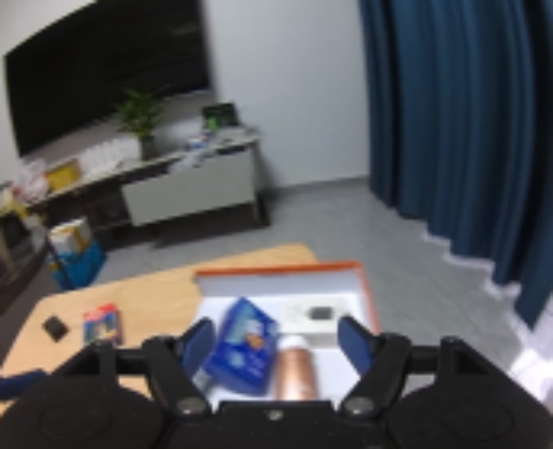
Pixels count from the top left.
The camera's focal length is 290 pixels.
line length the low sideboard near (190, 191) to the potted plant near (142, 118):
48.2 cm
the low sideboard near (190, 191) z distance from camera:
124.5 cm
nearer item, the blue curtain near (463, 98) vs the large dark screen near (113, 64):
The blue curtain
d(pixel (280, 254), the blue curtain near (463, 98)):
95.6 cm
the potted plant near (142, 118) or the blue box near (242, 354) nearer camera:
The blue box
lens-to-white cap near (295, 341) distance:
27.3 cm
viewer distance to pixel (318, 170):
177.8 cm
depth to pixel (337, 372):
26.5 cm
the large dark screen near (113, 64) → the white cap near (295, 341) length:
169.9 cm
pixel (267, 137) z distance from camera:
164.5 cm
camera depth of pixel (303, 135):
166.5 cm
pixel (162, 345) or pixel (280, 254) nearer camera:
Pixel (162, 345)
